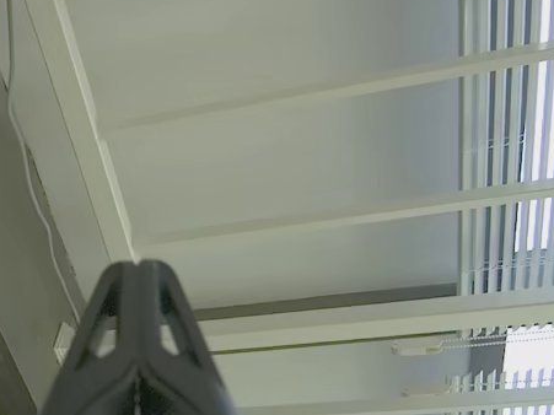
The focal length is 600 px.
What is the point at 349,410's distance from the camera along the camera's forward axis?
110.2 centimetres

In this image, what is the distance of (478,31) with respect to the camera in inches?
36.70

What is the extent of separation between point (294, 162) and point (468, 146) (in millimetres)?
282

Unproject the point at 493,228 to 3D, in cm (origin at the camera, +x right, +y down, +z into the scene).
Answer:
(32.8, 3.6, 105.4)

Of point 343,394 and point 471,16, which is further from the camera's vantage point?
point 343,394

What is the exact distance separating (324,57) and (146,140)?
0.324 metres

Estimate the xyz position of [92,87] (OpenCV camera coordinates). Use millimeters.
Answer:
(-314, -211, 1014)

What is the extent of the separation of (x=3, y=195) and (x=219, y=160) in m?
0.397

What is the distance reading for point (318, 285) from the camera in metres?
1.241

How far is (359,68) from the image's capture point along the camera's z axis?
1.044 m

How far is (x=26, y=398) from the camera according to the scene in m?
0.843

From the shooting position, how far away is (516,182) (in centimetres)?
97.0

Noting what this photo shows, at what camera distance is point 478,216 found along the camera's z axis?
1.041m

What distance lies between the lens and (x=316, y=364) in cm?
126.6

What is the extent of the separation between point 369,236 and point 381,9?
403 mm

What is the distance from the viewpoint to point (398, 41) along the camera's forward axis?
1028 mm

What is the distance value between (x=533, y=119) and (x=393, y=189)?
26.0 centimetres

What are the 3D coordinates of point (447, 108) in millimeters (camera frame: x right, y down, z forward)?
(265, -158, 1080)

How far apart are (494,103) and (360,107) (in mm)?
205

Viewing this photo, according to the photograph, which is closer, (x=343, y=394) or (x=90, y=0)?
(x=90, y=0)
